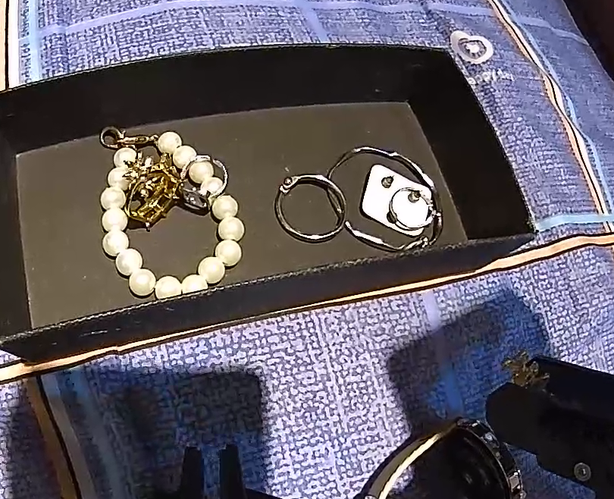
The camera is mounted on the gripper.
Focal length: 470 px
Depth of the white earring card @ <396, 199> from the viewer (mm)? 208 millimeters
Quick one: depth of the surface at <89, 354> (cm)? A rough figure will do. 15 centimeters
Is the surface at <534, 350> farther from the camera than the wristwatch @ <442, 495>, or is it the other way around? The surface at <534, 350>
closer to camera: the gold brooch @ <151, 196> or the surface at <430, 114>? The gold brooch @ <151, 196>
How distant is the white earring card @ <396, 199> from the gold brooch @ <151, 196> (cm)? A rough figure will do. 11 centimeters
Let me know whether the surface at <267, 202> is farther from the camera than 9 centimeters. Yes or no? Yes
